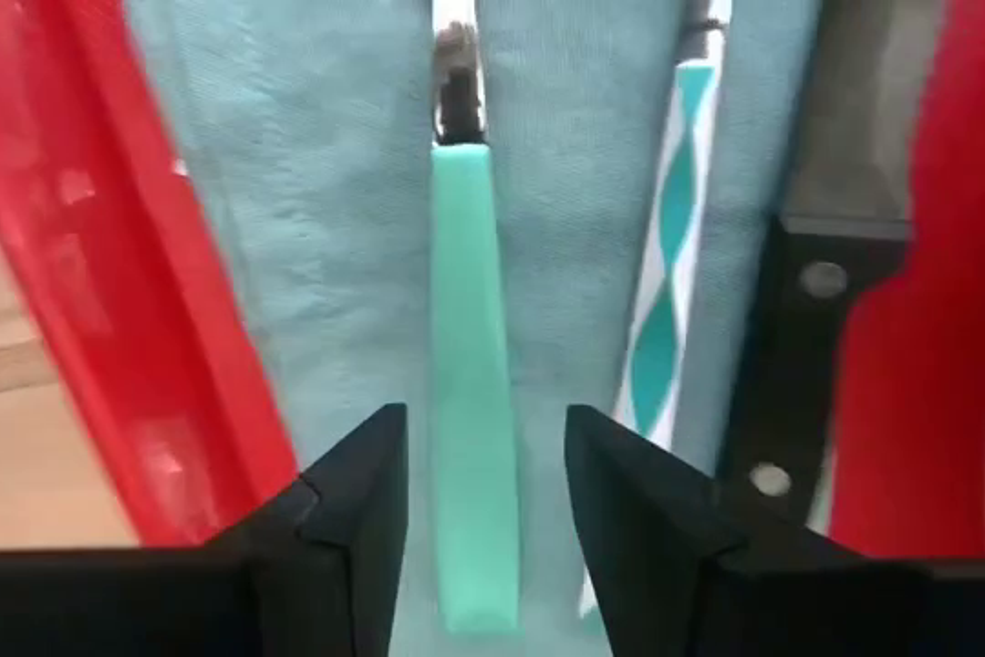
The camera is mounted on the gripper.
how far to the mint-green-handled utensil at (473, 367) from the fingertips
16 mm.
